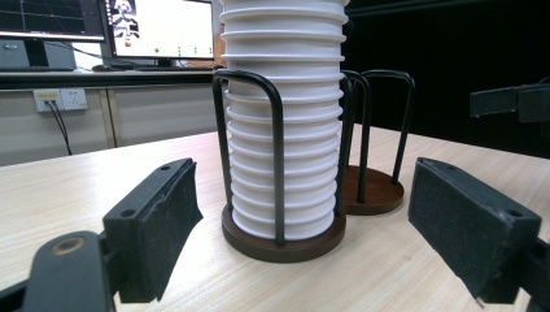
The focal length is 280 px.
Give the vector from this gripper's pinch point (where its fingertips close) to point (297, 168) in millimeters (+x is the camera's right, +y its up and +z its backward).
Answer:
(6, -1, -78)

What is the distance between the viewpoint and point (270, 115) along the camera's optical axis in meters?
0.179

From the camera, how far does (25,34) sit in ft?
4.429

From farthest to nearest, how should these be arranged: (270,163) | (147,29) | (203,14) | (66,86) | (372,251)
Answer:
(203,14)
(147,29)
(66,86)
(372,251)
(270,163)

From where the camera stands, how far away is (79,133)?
1288 mm

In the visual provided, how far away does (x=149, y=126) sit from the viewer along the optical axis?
147.7 cm

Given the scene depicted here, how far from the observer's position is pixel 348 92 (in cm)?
21.4

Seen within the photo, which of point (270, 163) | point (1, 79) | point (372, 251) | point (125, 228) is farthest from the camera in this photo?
point (1, 79)

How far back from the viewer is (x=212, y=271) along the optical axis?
19.4 cm

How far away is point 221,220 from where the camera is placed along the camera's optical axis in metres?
0.237

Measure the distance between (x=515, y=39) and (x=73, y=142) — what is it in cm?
170.1

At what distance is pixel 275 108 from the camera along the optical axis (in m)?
0.162

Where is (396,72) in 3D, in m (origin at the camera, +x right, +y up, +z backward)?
(0.127, 0.089, -0.296)

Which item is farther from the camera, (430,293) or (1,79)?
(1,79)

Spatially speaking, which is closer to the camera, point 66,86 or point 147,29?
point 66,86

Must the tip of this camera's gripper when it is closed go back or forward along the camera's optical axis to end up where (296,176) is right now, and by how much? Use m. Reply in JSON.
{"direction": "forward", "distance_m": 0.078}

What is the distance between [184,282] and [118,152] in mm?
334

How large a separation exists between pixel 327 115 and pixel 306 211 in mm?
70

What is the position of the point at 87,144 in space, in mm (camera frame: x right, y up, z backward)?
(-886, 54, -1319)

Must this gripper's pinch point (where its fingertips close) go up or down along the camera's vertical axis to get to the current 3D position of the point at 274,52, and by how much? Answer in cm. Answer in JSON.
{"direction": "up", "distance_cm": 6.9}

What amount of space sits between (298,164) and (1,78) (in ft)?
3.915

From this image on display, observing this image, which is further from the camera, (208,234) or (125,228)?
(208,234)

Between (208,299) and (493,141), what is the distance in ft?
3.392

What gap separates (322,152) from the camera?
0.193 metres

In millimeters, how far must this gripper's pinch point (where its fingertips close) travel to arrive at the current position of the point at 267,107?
76

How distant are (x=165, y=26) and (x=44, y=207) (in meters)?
1.675

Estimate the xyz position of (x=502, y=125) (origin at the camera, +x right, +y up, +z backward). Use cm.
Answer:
(69.8, 9.5, -85.8)
